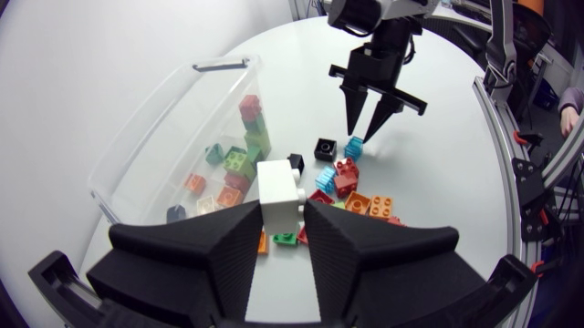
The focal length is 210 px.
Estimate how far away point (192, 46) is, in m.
0.632
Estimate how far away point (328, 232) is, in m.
0.062
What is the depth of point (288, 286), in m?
0.234
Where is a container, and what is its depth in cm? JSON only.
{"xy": [173, 173], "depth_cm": 16.6}
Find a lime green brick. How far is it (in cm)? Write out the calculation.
Position in the image: (238, 165)
Edge pixels: (237, 174), (245, 154)
Apparent span = sqrt((245 - 237)^2 + (174 - 154)^2) = 22 px
Actual span: about 3.3 cm
Distance from the camera = focal length * actual span / apparent span = 210 * 3.3 / 22 = 31.5 cm
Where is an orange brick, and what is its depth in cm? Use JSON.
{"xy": [358, 201], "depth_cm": 26.8}
